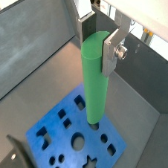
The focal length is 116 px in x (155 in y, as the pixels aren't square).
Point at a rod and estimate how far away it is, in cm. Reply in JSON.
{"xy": [93, 83], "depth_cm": 15.7}
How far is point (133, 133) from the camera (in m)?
0.420
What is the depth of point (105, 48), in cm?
11.5
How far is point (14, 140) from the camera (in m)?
0.354
